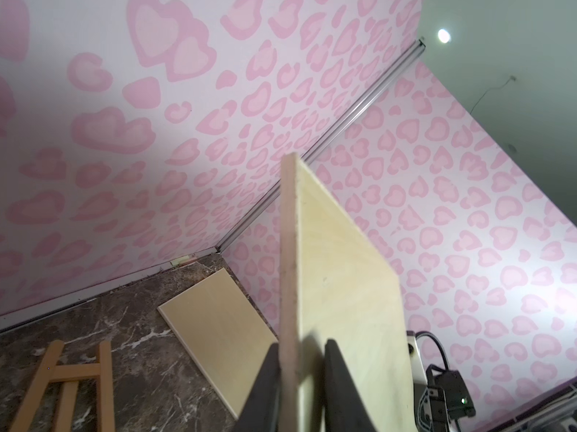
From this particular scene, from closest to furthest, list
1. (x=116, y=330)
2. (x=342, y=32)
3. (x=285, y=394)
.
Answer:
1. (x=285, y=394)
2. (x=342, y=32)
3. (x=116, y=330)

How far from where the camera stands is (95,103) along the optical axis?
11.00 inches

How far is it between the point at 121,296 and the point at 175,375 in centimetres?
20.6

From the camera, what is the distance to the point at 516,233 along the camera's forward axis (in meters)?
0.694

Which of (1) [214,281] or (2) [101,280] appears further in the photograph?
(1) [214,281]

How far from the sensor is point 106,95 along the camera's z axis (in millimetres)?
281

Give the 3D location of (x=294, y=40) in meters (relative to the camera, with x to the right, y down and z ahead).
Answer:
(0.012, -0.276, 0.409)

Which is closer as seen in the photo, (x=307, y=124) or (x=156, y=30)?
(x=156, y=30)

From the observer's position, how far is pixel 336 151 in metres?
0.844

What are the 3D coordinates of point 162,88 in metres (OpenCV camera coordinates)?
(-0.158, -0.152, 0.318)

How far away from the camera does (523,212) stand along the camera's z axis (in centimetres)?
68.4

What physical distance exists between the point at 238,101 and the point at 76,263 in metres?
0.407

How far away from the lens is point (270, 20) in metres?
0.347

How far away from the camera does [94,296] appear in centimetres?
55.3

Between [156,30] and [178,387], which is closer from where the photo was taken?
[156,30]

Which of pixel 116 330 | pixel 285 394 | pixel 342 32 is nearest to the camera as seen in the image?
pixel 285 394

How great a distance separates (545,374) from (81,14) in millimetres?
1232

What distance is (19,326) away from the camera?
43.6 centimetres

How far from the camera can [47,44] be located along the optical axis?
21.7 cm

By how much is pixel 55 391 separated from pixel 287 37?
0.646 m

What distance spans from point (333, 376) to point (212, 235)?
0.835 m

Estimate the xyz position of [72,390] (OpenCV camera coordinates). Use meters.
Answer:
(-0.345, 0.263, 0.413)

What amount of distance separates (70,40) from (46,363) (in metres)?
0.437
